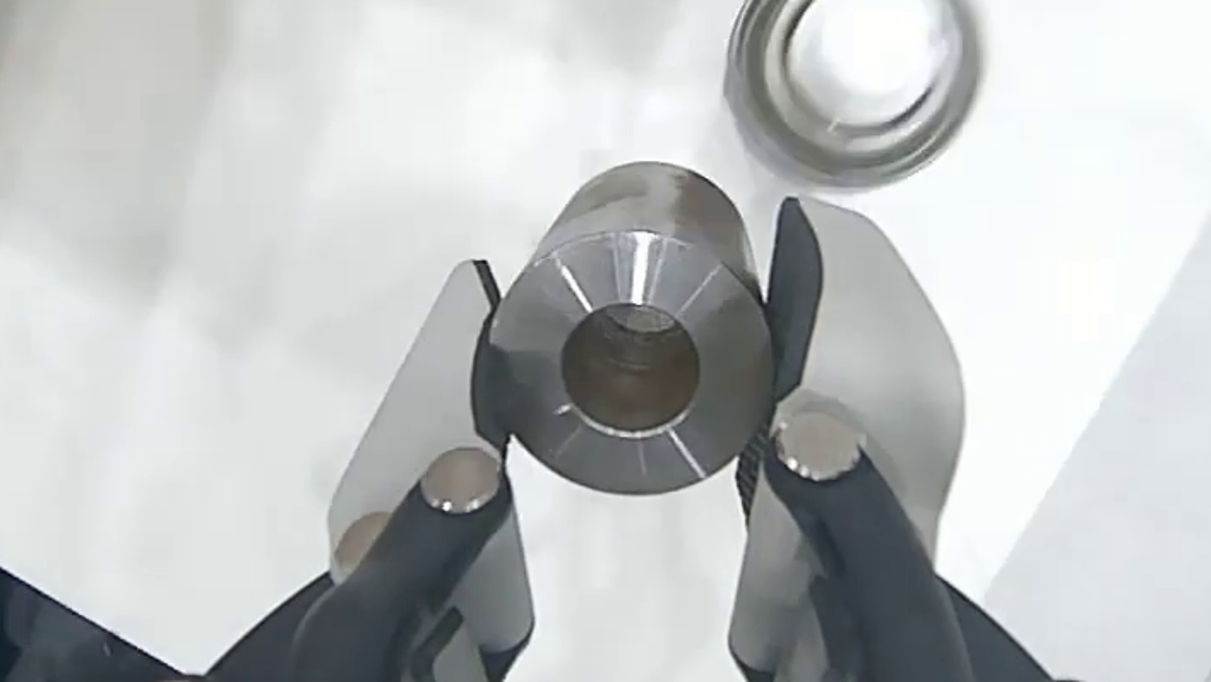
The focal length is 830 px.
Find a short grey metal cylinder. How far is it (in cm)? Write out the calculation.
Location: (631, 357)
Edge pixels: (502, 361), (760, 301)
Span in pixels = √((760 - 502)² + (361 - 301)²) = 265 px
Real span ≈ 3.2 cm
Distance from the camera = focal length × real span / span in pixels = 830 × 3.2 / 265 = 10.0 cm
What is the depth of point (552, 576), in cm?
25.4
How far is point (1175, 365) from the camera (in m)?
0.78
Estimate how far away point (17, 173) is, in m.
0.27
